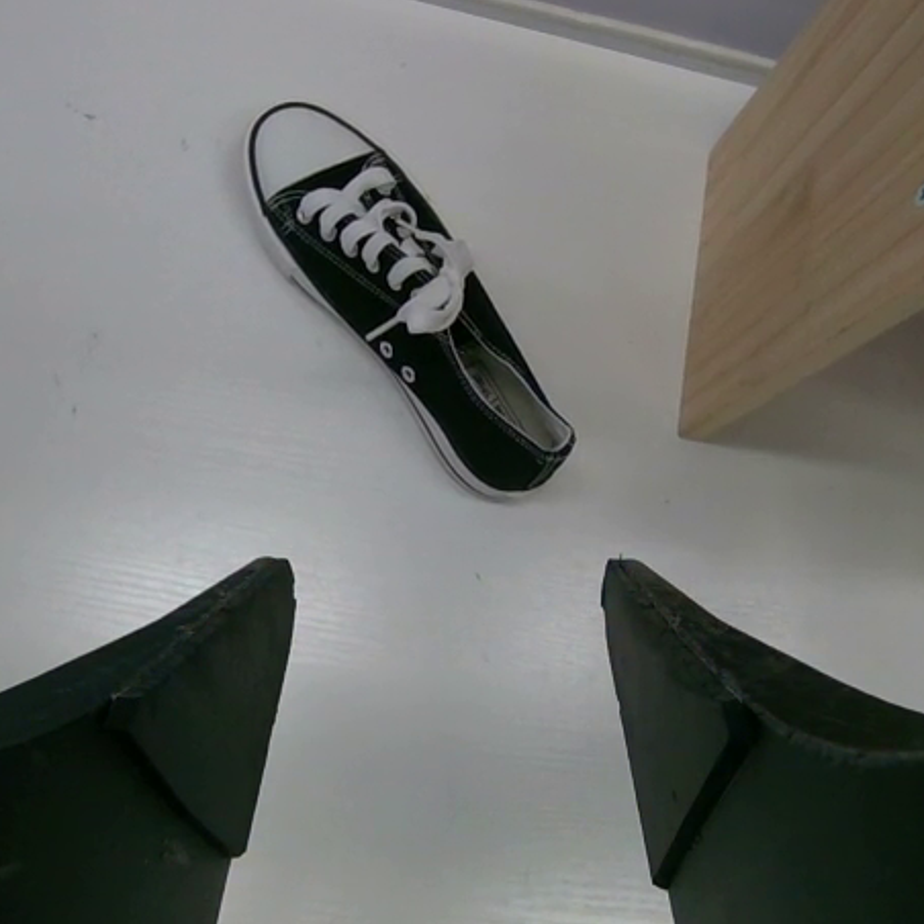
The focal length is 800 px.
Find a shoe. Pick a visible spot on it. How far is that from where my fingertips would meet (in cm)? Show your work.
Where the fingertips would meet: at (446, 573), depth ≈ 14.9 cm
Shoe: at (346, 227), depth ≈ 39.6 cm
Ahead = object depth − fingertip depth = 39.6 − 14.9 = 24.7 cm
Right of the fingertips ≈ -5.9 cm
Down from the fingertips ≈ -14.4 cm
Total distance = √(ahead² + right² + down²) = √(24.7² + (-5.9)² + (-14.4)²) = 29.2 cm
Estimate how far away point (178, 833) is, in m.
0.095
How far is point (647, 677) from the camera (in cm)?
11.4
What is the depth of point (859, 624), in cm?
46.7
